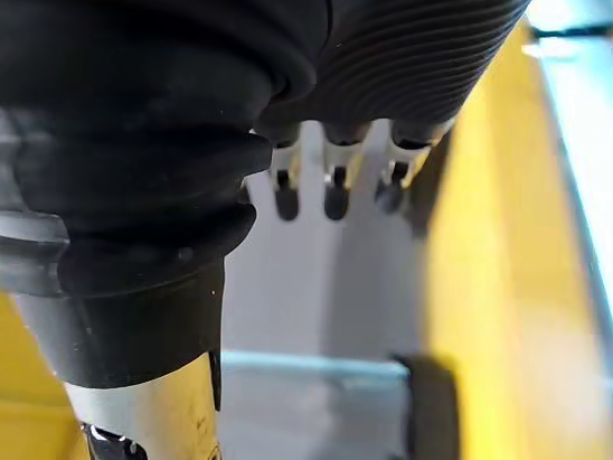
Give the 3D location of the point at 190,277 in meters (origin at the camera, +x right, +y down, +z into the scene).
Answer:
(-0.024, 0.010, 0.069)

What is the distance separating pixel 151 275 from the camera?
6.1 cm

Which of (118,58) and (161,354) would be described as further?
(161,354)

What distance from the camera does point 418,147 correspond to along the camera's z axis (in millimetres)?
149

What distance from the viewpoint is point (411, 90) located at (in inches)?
3.75

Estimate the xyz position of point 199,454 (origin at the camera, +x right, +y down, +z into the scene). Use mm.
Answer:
(-32, 68, 95)

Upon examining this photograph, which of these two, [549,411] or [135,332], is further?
[549,411]

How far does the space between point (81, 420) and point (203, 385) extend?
3.2cm

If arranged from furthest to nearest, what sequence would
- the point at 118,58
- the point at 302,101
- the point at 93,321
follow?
the point at 302,101 > the point at 93,321 > the point at 118,58

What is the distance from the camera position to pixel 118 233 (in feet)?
0.196

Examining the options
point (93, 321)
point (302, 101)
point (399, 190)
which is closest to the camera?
point (93, 321)

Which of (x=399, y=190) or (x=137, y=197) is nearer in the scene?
(x=137, y=197)

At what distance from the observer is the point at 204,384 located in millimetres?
86

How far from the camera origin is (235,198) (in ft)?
0.259

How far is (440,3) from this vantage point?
7.3 centimetres

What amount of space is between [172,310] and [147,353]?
0.013m

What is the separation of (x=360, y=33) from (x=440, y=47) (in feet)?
0.066

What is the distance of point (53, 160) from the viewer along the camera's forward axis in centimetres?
5.1

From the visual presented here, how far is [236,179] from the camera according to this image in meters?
0.075

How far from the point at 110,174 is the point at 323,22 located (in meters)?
0.046

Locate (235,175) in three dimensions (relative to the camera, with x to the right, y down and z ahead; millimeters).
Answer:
(-15, -11, 72)

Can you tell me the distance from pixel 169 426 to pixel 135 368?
0.078ft

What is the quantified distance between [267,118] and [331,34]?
4.6 centimetres
